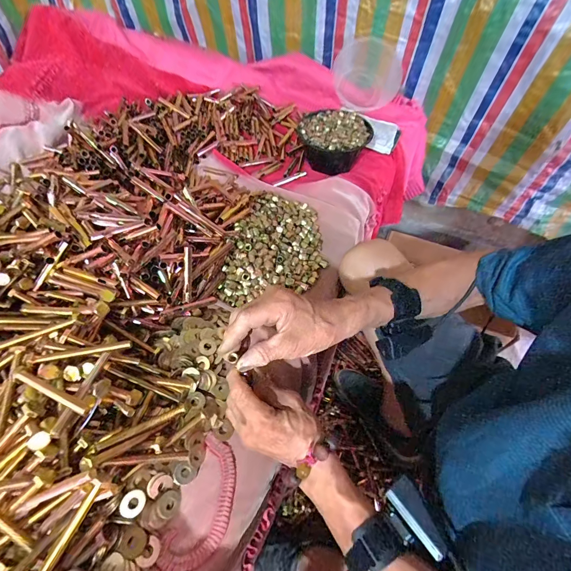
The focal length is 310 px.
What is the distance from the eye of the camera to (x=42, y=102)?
0.741 metres

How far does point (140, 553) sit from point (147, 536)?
1.4 centimetres

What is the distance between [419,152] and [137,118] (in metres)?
0.765

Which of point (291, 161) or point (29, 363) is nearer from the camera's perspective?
point (29, 363)

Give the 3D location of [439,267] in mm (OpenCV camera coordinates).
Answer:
(192, -22, 390)

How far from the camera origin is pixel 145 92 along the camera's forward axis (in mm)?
838

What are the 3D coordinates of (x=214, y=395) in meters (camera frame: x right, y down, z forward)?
(-0.094, 0.146, 0.414)

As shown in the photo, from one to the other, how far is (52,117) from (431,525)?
1061 millimetres

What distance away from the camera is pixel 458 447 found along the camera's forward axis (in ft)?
1.150

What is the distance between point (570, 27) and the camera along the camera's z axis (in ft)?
2.109

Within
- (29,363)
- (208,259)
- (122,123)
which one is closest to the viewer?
(29,363)

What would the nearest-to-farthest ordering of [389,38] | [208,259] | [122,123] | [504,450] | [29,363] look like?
[504,450]
[29,363]
[208,259]
[122,123]
[389,38]

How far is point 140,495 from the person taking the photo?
1.080ft

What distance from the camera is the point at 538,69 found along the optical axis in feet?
2.311

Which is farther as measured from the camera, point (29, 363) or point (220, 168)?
point (220, 168)

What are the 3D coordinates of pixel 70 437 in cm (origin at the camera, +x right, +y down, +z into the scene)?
(-22.2, 15.6, 32.2)

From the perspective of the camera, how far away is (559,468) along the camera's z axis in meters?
0.237

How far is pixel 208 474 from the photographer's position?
0.363m

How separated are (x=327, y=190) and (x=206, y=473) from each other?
1.834 ft

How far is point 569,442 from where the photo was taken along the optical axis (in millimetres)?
234

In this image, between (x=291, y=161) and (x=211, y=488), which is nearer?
(x=211, y=488)

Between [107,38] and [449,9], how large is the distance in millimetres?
864

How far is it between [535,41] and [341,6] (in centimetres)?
42.7
